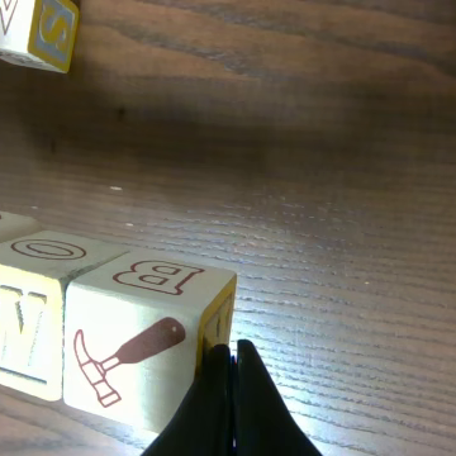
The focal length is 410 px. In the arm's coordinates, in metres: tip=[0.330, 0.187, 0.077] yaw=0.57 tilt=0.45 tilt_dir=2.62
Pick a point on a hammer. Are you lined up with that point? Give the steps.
Hammer: pixel (161, 336)
Spot straight below the gripper: (264, 301)
Gap right in the picture ~ -0.009 m
Gap up in the picture ~ 0.013 m (measured in the arm's xy plane; from this camera angle, the point appears below the landing spot)
Picture right, in the arm's axes = (cos(yaw), sin(yaw)) = (cos(0.57), sin(0.57)) = (0.842, 0.540)
Picture up, in the arm's axes = (-sin(yaw), cos(yaw)) = (-0.540, 0.842)
Move = gap right * picture right + gap up * picture up = -0.009 * (0.842, 0.540) + 0.013 * (-0.540, 0.842) = (-0.015, 0.006) m
Goal = tip + move = (0.330, 0.187) + (-0.015, 0.006) = (0.315, 0.193) m
Distance to move = sqrt((-0.015)**2 + 0.006**2) = 0.016 m
Lined up (within 0.02 m)? 0.016 < 0.02, so yes
